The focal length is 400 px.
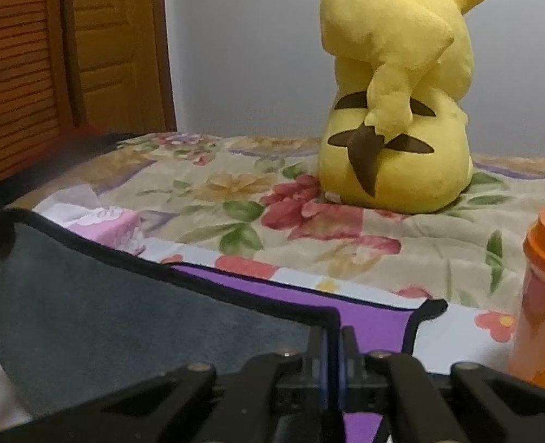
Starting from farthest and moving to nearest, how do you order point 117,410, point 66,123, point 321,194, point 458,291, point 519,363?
point 66,123 → point 321,194 → point 458,291 → point 519,363 → point 117,410

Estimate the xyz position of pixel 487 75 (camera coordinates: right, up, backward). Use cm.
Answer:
(76.8, 55.3, -125.0)

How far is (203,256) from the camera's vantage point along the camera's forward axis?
1.513 ft

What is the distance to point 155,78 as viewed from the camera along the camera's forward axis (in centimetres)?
181.3

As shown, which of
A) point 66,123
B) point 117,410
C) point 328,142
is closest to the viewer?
point 117,410

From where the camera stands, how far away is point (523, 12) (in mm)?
1082

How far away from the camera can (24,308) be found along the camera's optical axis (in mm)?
195

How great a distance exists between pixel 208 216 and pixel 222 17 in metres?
1.412

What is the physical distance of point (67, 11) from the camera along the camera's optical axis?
809mm

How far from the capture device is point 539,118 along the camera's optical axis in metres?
1.207

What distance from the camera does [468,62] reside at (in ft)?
1.763

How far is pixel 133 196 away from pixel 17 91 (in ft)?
1.439

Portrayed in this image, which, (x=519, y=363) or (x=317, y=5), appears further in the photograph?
(x=317, y=5)

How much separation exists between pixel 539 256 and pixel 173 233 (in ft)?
1.615

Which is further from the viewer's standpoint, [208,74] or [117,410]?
[208,74]

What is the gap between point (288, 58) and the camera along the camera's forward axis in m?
1.610

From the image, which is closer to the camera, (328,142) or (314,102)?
(328,142)

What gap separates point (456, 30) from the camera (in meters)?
0.492

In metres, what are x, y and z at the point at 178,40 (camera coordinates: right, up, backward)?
(-0.493, 0.899, -1.834)

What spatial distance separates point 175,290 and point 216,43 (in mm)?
1793

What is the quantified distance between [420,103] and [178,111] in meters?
1.692

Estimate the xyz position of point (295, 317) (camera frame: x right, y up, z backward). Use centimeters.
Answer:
(0.9, -3.9, -16.1)

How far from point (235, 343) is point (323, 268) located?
0.296 metres
